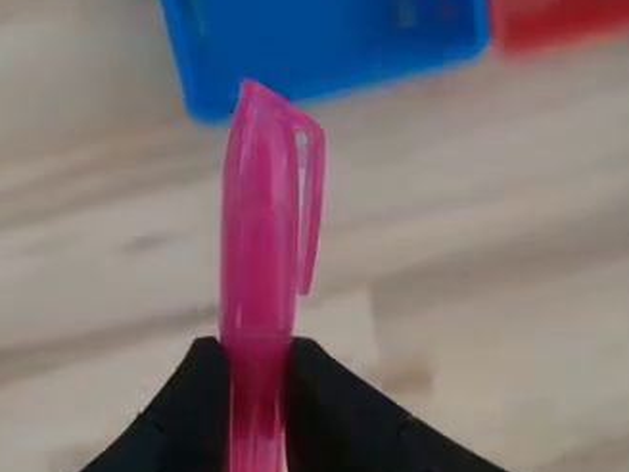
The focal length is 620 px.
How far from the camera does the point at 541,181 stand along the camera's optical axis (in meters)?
0.335

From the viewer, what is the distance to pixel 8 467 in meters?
0.279

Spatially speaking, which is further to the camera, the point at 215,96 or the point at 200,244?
the point at 200,244

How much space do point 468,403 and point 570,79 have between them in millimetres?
172

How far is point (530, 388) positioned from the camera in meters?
0.361

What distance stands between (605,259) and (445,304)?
90 millimetres

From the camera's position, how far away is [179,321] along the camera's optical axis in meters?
0.291

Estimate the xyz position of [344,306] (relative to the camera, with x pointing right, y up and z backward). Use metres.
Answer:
(0.014, -0.035, -0.316)

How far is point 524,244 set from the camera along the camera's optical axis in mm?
340

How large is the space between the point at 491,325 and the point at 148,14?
0.231m

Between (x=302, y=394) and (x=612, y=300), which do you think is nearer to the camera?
(x=302, y=394)

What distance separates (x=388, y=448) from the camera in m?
0.068

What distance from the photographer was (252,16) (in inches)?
10.65

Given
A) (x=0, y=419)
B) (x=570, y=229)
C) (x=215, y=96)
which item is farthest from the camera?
(x=570, y=229)

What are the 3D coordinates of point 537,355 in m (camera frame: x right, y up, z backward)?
(0.118, -0.065, -0.358)

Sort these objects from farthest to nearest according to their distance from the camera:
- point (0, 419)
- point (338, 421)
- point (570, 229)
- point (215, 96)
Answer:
1. point (570, 229)
2. point (0, 419)
3. point (215, 96)
4. point (338, 421)

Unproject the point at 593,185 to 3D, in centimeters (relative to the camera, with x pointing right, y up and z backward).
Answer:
(13.9, 2.5, -34.5)

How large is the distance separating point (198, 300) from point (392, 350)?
4.16 inches

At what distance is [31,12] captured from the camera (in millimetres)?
244

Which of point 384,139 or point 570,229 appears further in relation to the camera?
point 570,229

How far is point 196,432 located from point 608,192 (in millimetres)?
326

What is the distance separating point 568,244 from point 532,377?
0.244ft

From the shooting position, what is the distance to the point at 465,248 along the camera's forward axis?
1.081 feet
